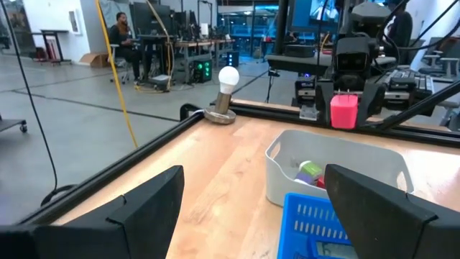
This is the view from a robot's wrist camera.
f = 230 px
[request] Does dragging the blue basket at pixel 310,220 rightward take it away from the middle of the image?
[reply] Yes.
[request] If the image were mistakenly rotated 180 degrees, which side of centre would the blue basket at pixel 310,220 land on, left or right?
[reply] Left.
